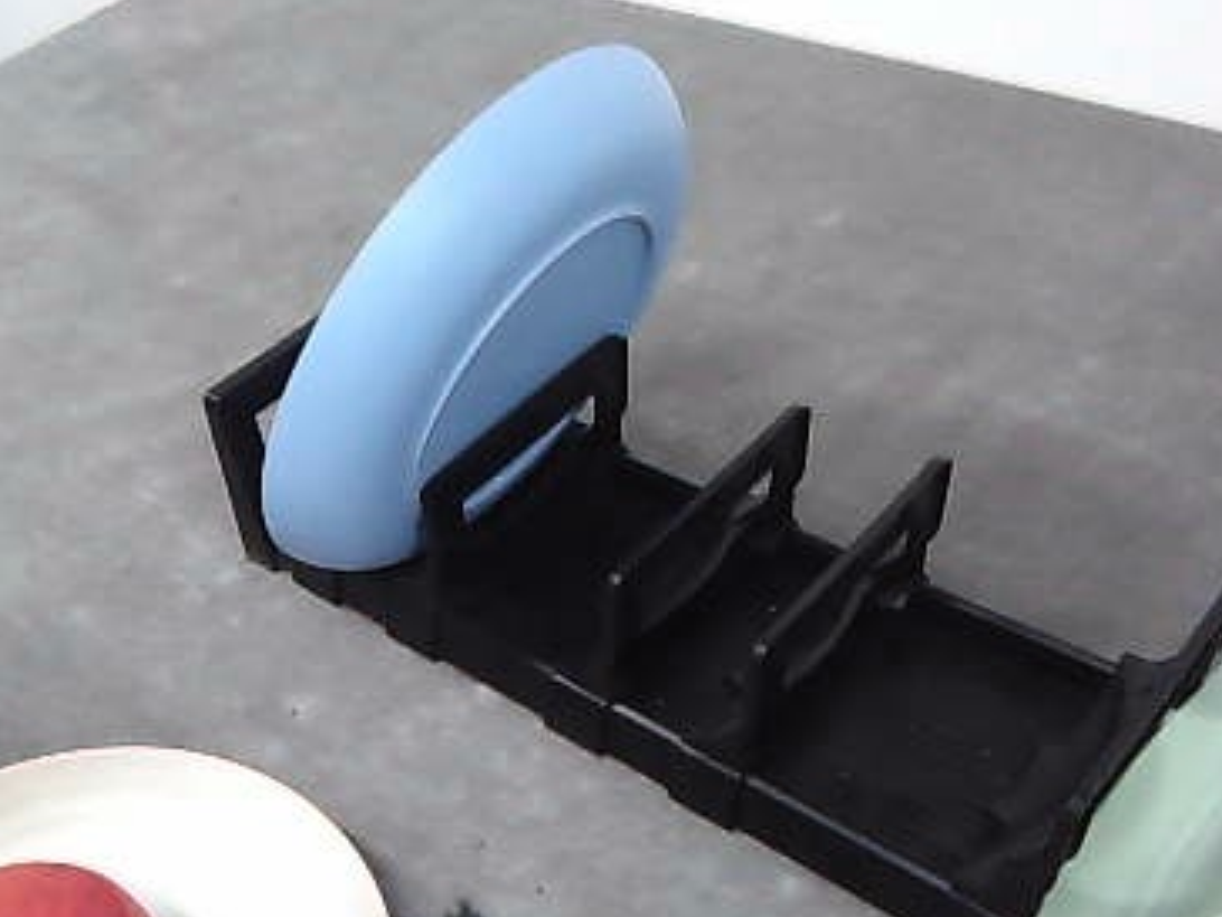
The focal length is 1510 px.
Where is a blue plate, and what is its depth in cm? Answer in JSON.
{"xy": [522, 250], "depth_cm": 44.1}
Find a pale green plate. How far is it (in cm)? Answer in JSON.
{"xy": [1210, 838], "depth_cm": 42.0}
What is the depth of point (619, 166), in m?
0.46
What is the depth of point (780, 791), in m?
0.46
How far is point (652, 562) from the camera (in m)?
0.47
